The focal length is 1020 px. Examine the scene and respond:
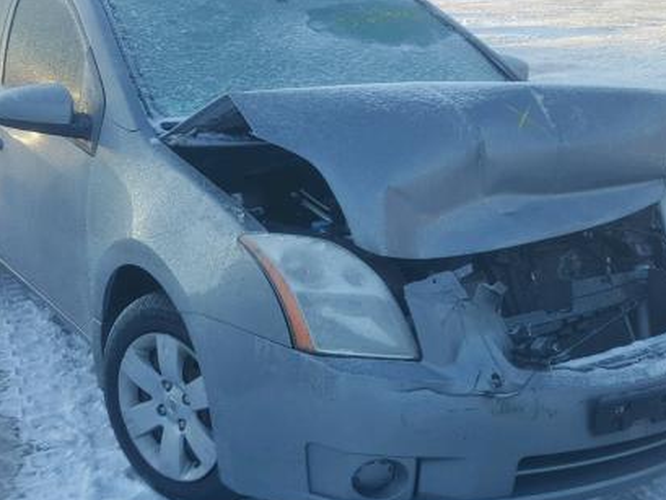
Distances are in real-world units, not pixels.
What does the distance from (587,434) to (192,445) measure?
1136 millimetres

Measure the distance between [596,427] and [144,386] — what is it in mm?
1363

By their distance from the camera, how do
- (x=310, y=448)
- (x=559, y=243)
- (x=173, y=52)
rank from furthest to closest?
1. (x=173, y=52)
2. (x=559, y=243)
3. (x=310, y=448)

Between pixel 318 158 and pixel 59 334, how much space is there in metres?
2.19

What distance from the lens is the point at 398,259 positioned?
283cm

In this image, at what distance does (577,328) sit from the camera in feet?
9.67

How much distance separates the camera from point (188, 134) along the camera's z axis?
10.5 ft

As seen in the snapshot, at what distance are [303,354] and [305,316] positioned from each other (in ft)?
0.32

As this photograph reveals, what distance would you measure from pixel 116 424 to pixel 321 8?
1898mm

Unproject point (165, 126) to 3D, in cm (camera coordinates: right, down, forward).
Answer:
(-55, -40, 332)

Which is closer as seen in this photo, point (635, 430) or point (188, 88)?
point (635, 430)

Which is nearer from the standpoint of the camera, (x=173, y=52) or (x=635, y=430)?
(x=635, y=430)

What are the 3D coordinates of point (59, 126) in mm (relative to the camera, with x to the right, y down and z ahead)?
(-920, -416, 3429)

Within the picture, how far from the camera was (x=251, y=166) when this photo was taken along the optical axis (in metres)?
3.29

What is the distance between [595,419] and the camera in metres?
2.65

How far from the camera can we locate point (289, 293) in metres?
2.65

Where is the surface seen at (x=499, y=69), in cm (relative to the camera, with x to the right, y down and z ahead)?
(69, -76, 425)

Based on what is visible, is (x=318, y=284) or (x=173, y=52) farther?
(x=173, y=52)

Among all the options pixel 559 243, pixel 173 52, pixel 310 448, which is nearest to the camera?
pixel 310 448

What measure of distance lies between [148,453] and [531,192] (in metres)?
1.42

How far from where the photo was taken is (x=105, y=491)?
324 centimetres

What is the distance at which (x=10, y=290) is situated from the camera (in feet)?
16.9

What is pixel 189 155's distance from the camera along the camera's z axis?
3.19 m
